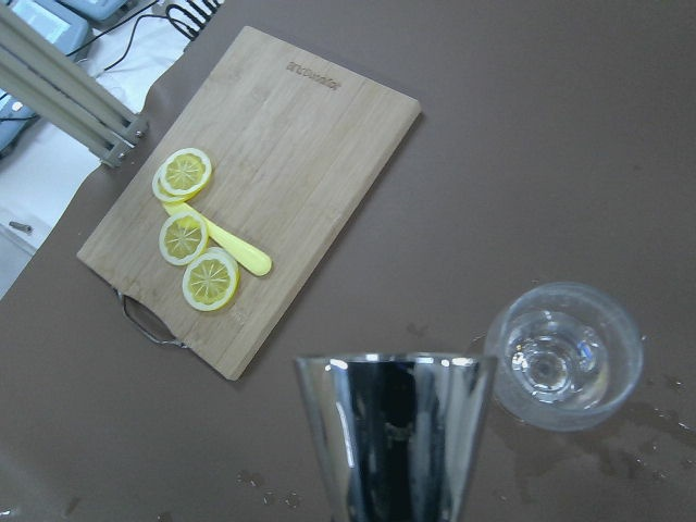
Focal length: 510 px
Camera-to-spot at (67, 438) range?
Close to 51.6 centimetres.
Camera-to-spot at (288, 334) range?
Close to 48.3 centimetres.
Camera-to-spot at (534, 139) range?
Close to 49.1 centimetres.
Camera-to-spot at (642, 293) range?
Close to 42.2 centimetres.
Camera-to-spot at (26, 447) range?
Close to 52.4 centimetres.
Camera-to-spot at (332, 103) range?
Close to 54.4 centimetres.
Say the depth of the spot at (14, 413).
That's 54.2 centimetres.
